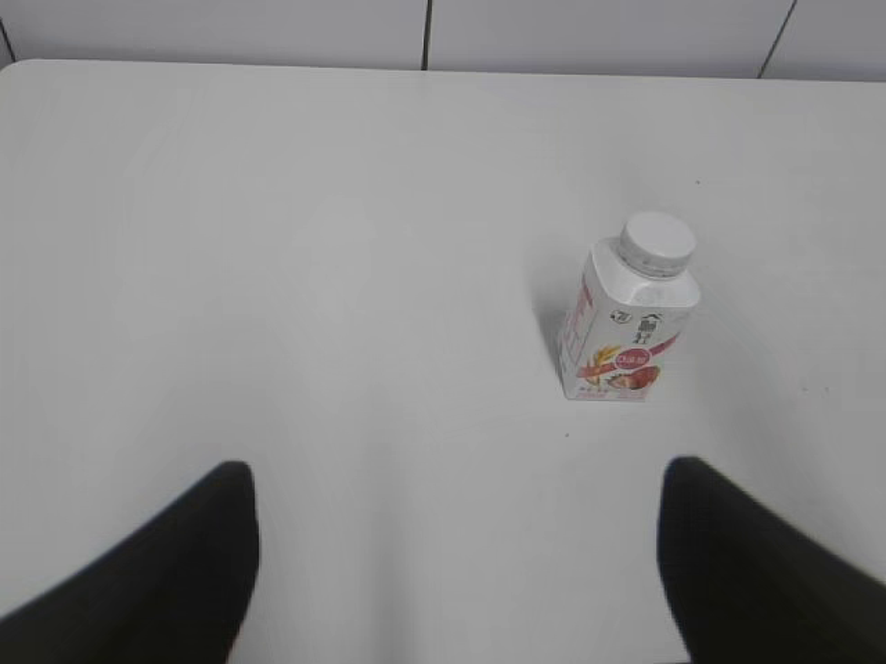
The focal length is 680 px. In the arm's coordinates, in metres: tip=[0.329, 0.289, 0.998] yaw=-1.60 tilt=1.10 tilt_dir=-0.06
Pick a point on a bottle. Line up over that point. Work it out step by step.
Bottle: pixel (627, 329)
Spot straight below the gripper: below the picture
Error right in the picture ~ 0.102 m
Error up in the picture ~ 0.179 m
Picture right, in the arm's axes = (cos(yaw), sin(yaw)) = (cos(-1.60), sin(-1.60)) = (-0.029, -1.000)
Picture up, in the arm's axes = (-sin(yaw), cos(yaw)) = (1.000, -0.029)
Move = error right * picture right + error up * picture up = 0.102 * (-0.029, -1.000) + 0.179 * (1.000, -0.029) = (0.176, -0.107) m
New position = tip + move = (0.329, 0.289) + (0.176, -0.107) = (0.505, 0.182) m
Length of the move = sqrt(0.176**2 + (-0.107)**2) = 0.206 m
Already lined up (within 0.02 m)? 0.206 >= 0.02, so no
